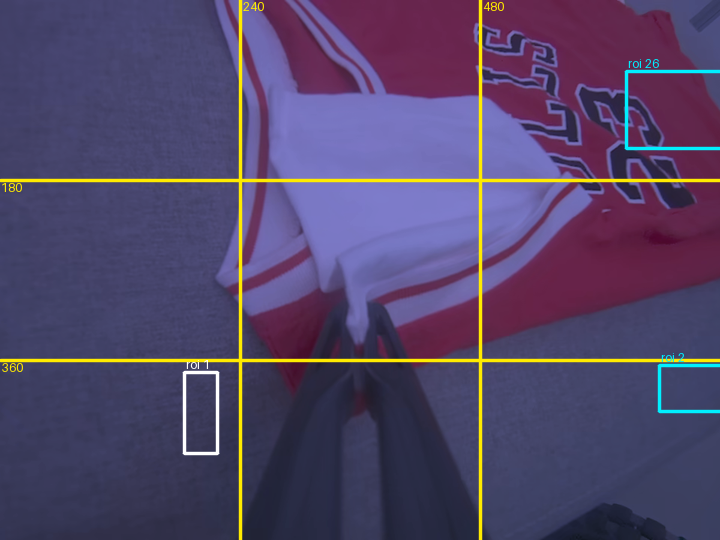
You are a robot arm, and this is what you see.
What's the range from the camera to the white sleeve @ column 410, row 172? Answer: 5.5 in
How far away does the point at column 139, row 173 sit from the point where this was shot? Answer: 4.6 in
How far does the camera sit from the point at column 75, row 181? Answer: 4.3 in
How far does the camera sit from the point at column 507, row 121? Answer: 6.5 in
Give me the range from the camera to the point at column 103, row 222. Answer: 4.3 in
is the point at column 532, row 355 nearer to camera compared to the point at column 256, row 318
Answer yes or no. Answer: no
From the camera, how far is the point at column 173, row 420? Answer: 4.0 in
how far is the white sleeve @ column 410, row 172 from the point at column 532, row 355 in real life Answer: 3.7 in
